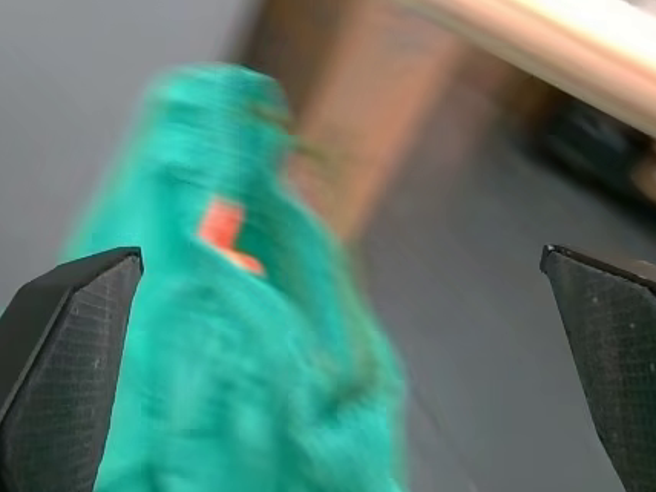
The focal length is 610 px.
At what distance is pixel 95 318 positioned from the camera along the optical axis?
8.4cm

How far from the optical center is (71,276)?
0.271 ft

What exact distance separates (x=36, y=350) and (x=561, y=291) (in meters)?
0.084

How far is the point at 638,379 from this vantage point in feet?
0.276

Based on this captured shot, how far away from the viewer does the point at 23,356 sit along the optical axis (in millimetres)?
67

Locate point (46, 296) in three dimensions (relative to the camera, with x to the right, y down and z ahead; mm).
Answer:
(-36, 7, 76)

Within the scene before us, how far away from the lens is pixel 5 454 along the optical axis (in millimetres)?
60

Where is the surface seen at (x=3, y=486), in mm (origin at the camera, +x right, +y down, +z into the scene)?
(-33, 24, 60)

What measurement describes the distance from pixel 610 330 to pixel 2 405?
8.0 centimetres

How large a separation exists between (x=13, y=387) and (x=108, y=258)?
3.4 cm

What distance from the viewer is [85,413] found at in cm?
7.9

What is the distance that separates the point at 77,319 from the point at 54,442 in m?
0.015

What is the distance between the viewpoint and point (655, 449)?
0.267 ft

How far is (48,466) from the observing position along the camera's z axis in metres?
0.068

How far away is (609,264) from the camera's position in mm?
93

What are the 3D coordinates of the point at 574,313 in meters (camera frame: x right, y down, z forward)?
(0.040, 0.011, 0.102)
